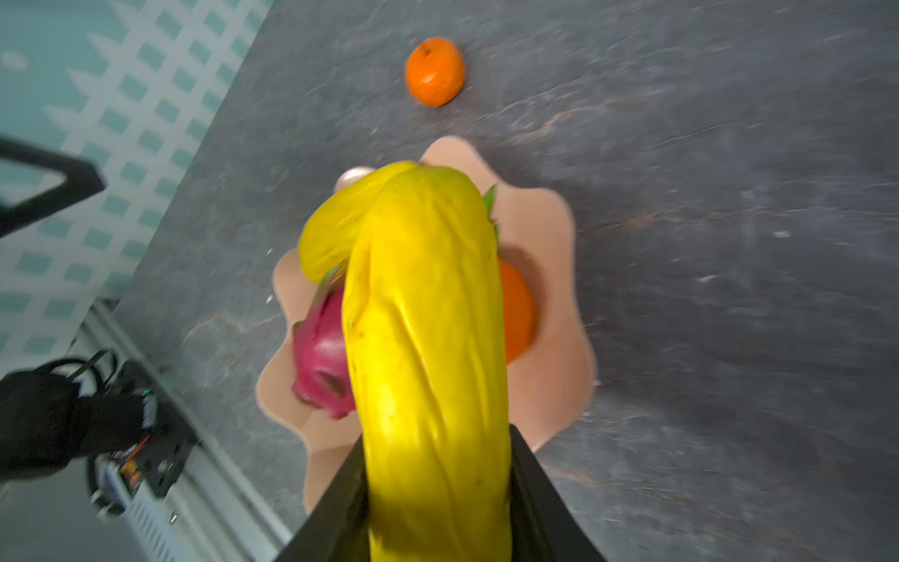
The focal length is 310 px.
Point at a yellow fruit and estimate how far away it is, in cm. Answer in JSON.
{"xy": [423, 299], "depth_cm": 7.0}
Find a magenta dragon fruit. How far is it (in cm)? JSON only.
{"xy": [323, 389], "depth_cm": 20.1}
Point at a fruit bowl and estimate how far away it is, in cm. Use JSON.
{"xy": [554, 371], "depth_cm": 18.1}
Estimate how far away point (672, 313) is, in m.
0.207
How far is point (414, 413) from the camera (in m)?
0.067
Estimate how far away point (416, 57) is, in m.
0.314
